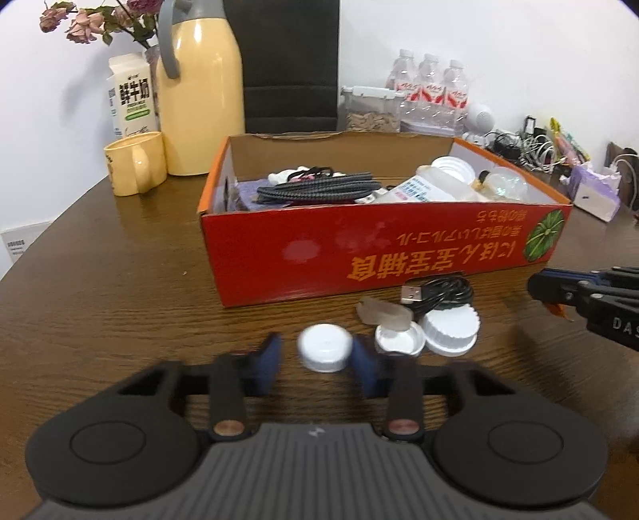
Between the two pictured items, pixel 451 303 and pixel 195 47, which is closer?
pixel 451 303

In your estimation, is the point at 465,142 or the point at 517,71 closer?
the point at 465,142

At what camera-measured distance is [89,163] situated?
59.7 cm

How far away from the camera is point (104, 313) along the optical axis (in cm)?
18.7

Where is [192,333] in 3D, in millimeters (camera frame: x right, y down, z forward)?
(-81, 43, 179)

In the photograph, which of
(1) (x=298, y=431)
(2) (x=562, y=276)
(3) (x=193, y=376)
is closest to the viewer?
(1) (x=298, y=431)

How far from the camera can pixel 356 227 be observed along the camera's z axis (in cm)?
17.4

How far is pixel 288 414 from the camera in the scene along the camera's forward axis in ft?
0.454

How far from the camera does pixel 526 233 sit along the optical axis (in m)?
0.214

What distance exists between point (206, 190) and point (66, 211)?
369 mm

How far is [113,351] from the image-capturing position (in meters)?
0.160

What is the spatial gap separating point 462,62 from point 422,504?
2.671 feet

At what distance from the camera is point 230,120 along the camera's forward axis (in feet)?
1.331

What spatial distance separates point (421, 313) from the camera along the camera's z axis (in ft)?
0.580

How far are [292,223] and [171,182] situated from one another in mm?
337

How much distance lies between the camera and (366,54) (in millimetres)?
536

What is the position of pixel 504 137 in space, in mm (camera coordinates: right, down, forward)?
(476, -330, 598)

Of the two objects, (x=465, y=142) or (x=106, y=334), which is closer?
(x=106, y=334)

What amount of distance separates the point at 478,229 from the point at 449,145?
26.1cm

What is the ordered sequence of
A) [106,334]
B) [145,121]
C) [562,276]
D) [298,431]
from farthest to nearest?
[145,121], [106,334], [562,276], [298,431]

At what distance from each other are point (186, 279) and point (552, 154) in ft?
2.919

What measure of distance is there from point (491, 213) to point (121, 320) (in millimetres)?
283

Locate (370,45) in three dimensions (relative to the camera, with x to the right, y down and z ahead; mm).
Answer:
(117, -494, 523)
